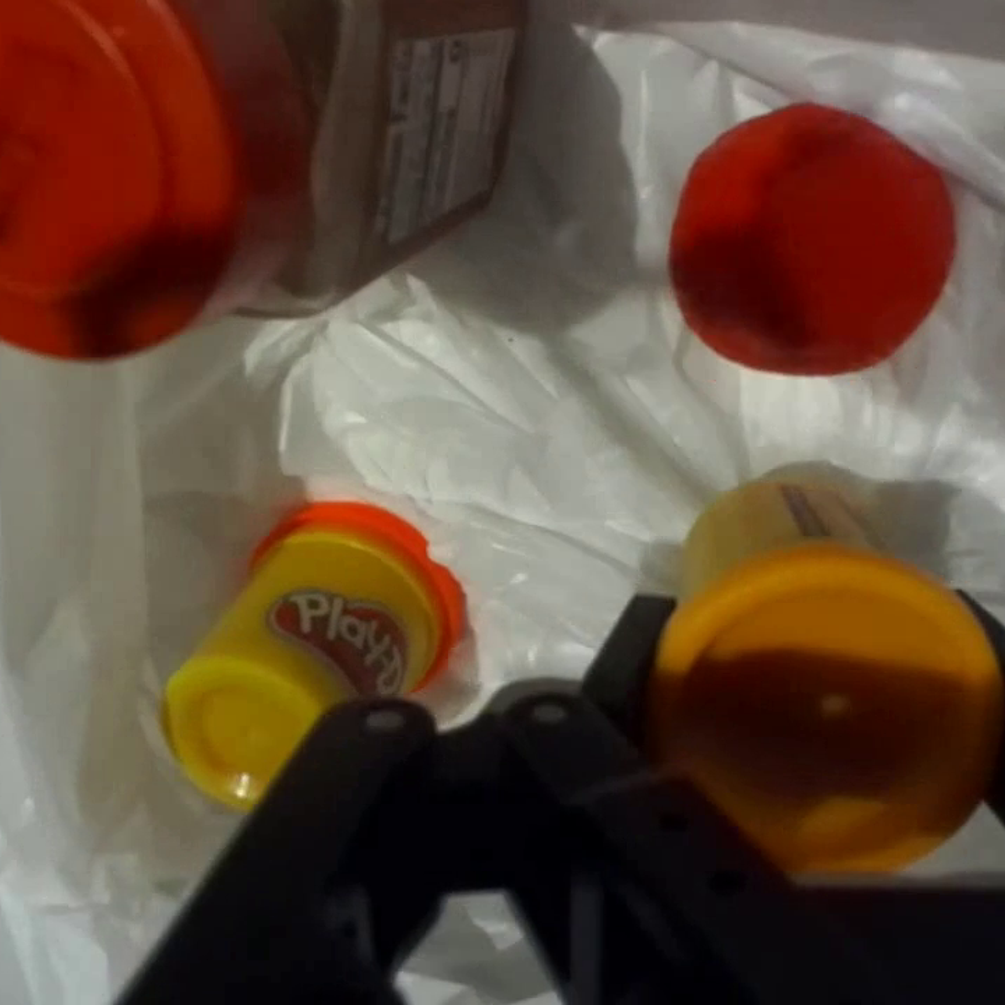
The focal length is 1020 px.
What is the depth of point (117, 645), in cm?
18.1
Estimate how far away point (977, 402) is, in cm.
19.1
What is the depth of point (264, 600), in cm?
20.6
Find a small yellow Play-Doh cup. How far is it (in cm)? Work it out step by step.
Pixel: (332, 599)
Endpoints: (164, 740), (427, 549)
Size in the image = sqrt((427 - 164)**2 + (740 - 549)**2) = 325 px
Physical size ~ 6.6 cm
Depth = focal length * physical size / size in the image = 1020 * 6.6 / 325 = 20.7 cm
